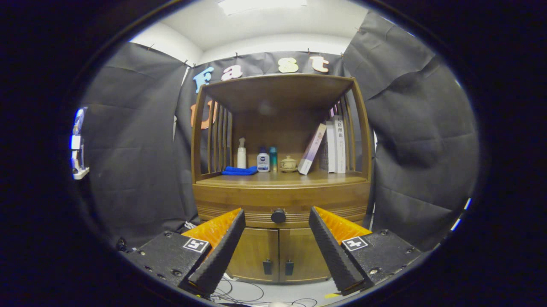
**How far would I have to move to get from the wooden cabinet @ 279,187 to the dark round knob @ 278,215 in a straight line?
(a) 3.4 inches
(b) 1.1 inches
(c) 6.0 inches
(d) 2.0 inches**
(a)

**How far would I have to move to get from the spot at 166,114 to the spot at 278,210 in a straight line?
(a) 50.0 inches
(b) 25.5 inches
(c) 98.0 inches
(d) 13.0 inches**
(a)

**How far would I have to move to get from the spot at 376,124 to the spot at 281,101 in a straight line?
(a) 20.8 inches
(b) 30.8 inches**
(b)

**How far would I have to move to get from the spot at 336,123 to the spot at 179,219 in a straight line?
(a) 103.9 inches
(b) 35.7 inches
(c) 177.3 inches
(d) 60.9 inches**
(d)

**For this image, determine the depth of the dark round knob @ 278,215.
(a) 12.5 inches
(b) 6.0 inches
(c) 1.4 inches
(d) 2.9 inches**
(a)

